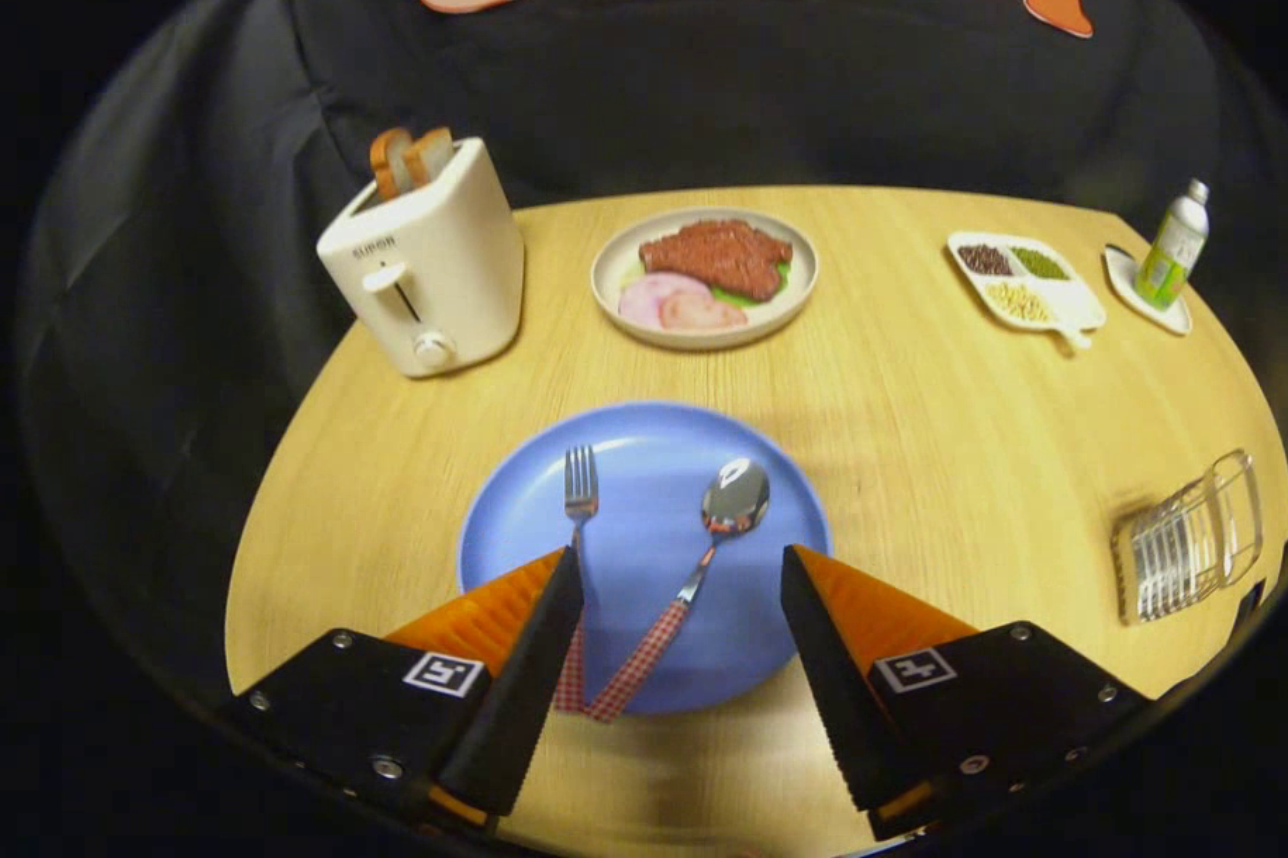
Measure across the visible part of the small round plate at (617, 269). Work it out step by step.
True span ≈ 20.2 cm
Edge pixels: (591, 278), (815, 278)
Span in pixels = 815 - 591 = 224 px
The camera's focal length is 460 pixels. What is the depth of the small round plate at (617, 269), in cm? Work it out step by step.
Distance = focal length × true span / span in pixels = 460 × 20.2 / 224 = 41.5 cm
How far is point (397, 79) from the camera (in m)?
0.505
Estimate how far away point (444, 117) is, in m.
0.584
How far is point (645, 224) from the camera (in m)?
0.455
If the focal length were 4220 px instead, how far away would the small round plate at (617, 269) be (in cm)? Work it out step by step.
Distance = focal length × true span / span in pixels = 4220 × 20.2 / 224 = 380.6 cm
